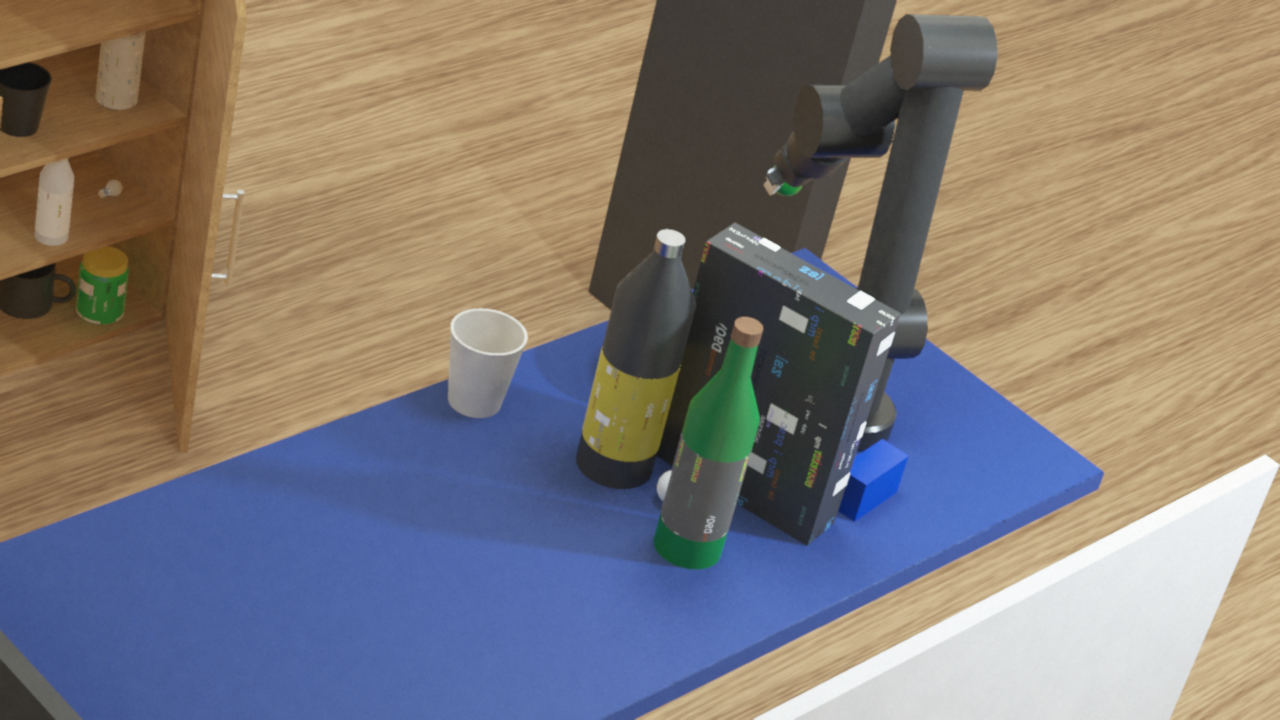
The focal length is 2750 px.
What is the Euclidean distance between the surface at 938,336 and the box at 790,374? In meters, please. Reply in plain English. Answer: roughly 2.11 m
What is the Euclidean distance between the cup at 483,360 and the bottle at 638,369? In meters, please. Reply in plain English. Answer: roughly 0.19 m
What is the Euclidean distance between the surface at 866,390 and the surface at 451,402? In meters, please. Reply in plain English. Answer: roughly 0.49 m
What is the Euclidean distance between the surface at 631,452 and the surface at 742,312? In meters, please. Reply in plain English. Answer: roughly 0.20 m
What is the Euclidean distance between the surface at 4,14 and the surface at 754,471? In meters, please. Reply in plain English. Answer: roughly 1.65 m
Camera-to-cup at 483,360 range? In meters, please. Reply in plain English. Answer: Somewhere near 3.05 m.
How far away from the viewer does the bottle at 638,369 sit? In meters, please. Reply in plain English. Answer: Its depth is about 2.97 m.
